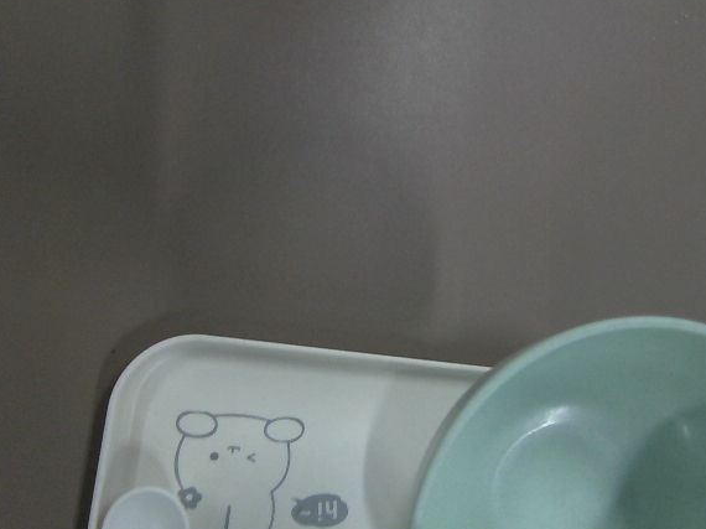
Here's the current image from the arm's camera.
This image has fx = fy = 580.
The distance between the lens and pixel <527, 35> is 32.7 cm.
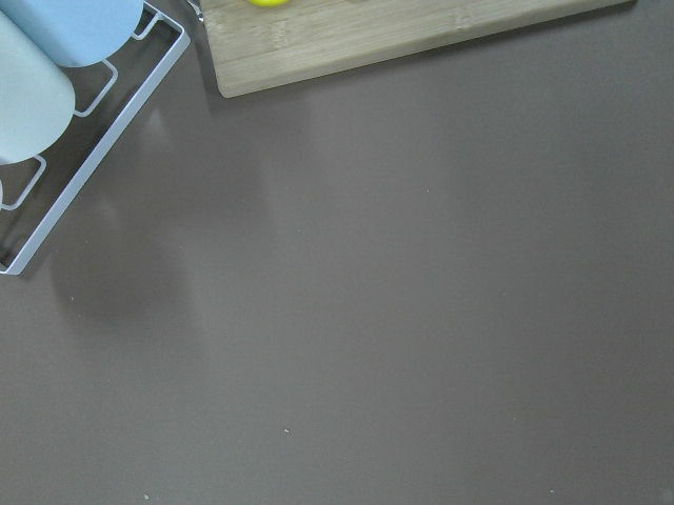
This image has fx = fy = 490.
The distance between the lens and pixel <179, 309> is 36.1 cm.
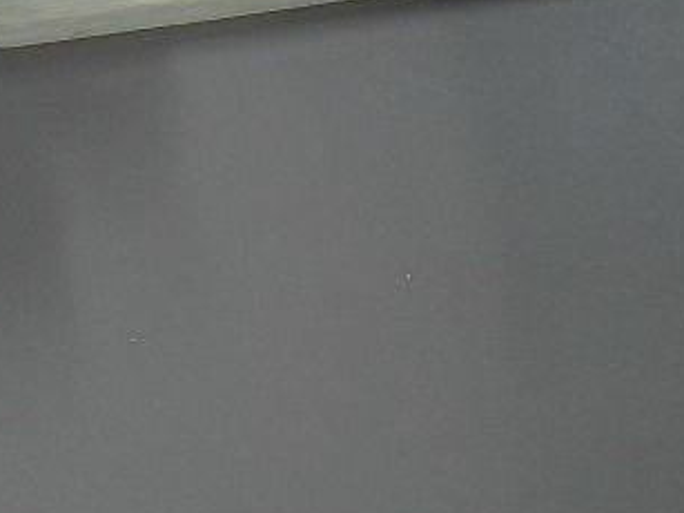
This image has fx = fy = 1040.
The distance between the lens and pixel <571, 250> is 38.1 cm.
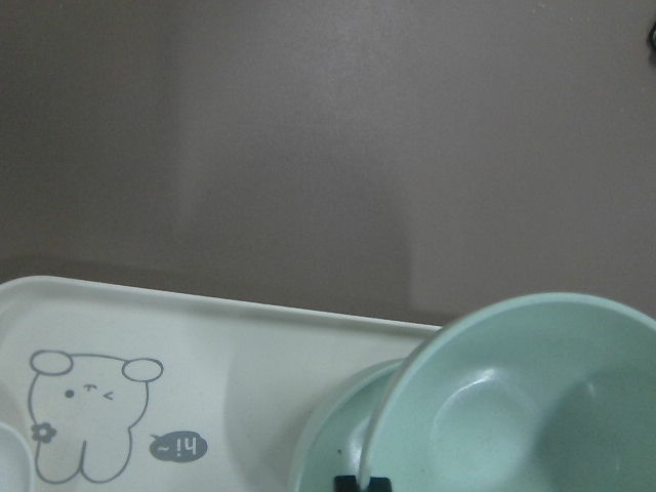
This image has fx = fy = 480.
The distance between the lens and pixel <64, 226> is 23.1 cm.
